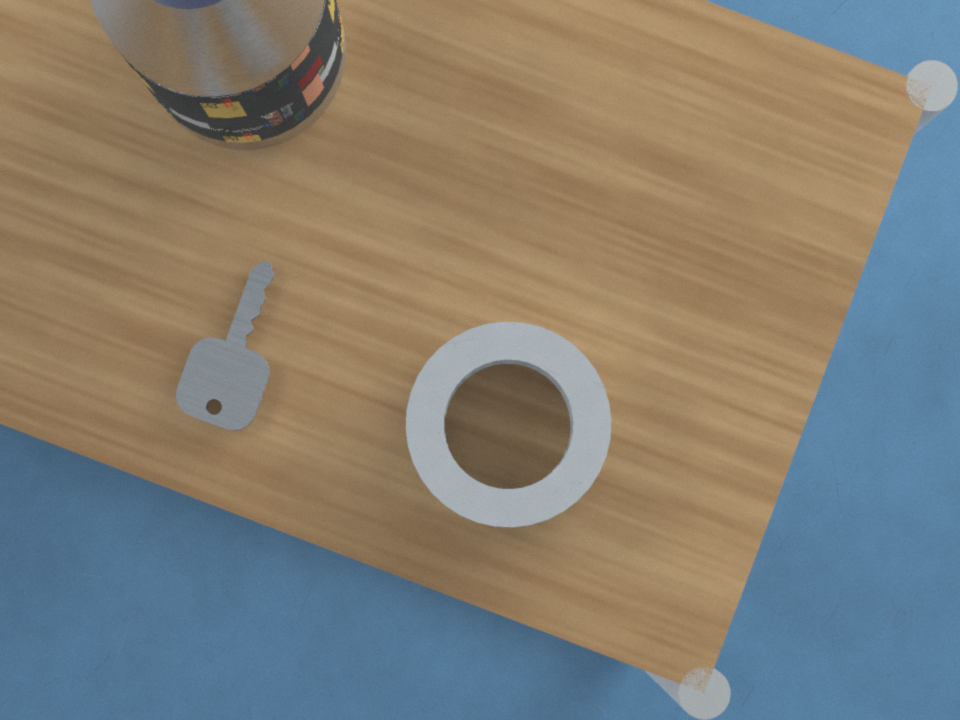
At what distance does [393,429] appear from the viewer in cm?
66.7

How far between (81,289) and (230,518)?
0.333 m

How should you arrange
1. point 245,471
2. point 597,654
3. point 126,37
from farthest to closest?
1. point 597,654
2. point 245,471
3. point 126,37

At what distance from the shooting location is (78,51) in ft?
2.207

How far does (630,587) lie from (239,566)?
352mm

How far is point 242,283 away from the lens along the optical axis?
0.669 meters

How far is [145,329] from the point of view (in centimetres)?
66.9

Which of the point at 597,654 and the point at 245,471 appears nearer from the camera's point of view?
the point at 245,471

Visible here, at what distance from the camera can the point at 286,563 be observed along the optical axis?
99.3 centimetres

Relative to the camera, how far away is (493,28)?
2.208 feet

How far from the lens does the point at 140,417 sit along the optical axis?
0.667 m

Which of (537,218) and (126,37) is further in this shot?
(537,218)

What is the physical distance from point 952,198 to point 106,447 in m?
0.440

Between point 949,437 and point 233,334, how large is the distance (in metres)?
0.409

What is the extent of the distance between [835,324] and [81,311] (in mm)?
192

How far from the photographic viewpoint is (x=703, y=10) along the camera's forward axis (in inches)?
26.51

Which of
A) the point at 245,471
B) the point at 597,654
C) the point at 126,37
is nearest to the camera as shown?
the point at 126,37

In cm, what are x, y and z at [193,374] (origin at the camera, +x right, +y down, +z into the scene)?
(-7.2, 0.4, 66.4)

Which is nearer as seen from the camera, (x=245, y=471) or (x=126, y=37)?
(x=126, y=37)

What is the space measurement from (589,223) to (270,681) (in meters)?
0.371

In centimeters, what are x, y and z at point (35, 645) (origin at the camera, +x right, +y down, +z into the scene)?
(-16.7, 10.8, 99.1)

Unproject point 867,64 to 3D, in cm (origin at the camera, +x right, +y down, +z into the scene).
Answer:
(9.9, -7.6, 67.3)

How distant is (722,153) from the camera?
0.671m
